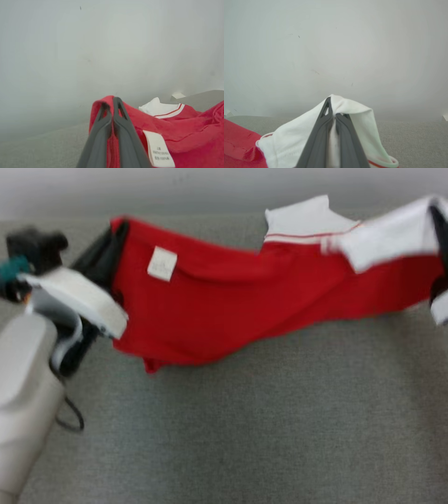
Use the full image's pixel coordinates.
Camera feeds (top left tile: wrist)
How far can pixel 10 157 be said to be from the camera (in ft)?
0.76

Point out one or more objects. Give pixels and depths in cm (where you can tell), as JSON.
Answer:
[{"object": "pale wall", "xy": [47, 44], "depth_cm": 36.8}, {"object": "red shirt", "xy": [202, 137]}, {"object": "white care label", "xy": [158, 152]}]

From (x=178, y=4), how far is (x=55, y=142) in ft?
1.90

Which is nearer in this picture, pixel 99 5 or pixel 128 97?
pixel 99 5

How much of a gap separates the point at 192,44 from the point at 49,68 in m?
0.60

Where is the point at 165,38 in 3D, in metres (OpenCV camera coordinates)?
(0.213, -0.181, 0.504)

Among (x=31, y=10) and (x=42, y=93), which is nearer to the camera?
(x=31, y=10)

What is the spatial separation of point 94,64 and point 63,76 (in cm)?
11.7

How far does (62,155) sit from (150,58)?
0.45 metres

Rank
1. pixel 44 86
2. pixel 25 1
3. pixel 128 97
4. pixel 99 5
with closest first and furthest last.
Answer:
pixel 25 1, pixel 99 5, pixel 44 86, pixel 128 97

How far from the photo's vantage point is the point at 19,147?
0.26 metres

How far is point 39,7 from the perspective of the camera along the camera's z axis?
31.9 cm

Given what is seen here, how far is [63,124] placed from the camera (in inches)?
21.48

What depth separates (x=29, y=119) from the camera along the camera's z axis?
0.47 meters

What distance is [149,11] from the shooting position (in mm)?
428

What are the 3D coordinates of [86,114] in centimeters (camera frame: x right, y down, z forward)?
(-11.2, 13.3, 56.1)

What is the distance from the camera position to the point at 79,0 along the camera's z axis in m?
0.34

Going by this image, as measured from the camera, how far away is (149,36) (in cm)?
47.6
